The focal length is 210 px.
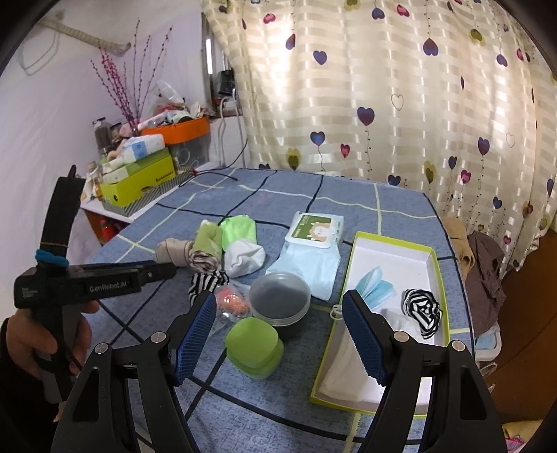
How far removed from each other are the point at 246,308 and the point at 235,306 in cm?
1.4

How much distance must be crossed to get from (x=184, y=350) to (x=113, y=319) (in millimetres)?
312

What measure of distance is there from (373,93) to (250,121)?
1.345ft

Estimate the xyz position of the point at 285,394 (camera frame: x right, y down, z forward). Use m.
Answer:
(0.009, 0.170, 0.186)

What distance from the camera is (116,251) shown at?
39.9 cm

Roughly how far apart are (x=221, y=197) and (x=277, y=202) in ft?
0.53

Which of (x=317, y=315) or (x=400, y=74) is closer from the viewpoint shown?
(x=317, y=315)

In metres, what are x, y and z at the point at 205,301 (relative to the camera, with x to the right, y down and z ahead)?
(-0.037, 0.033, 0.102)

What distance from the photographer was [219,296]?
0.25m

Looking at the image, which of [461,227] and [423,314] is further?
[461,227]

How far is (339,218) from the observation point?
1.144ft

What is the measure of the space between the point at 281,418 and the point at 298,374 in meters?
0.06

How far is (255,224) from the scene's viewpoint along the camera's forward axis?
1.438ft

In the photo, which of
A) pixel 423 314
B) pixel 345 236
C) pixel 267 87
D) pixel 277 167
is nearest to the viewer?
pixel 423 314

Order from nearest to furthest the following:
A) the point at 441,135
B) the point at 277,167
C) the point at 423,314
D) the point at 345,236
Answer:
the point at 423,314, the point at 345,236, the point at 441,135, the point at 277,167

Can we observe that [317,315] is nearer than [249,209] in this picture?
Yes

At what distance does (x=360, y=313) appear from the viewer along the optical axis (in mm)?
92

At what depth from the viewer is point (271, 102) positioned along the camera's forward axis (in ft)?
2.02

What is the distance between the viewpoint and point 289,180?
2.063 ft

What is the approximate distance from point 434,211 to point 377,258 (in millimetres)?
274

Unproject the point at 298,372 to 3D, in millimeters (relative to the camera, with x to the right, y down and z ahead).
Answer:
(23, 153, 207)

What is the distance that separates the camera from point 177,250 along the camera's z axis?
0.33 m

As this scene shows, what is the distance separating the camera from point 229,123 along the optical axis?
78.1cm
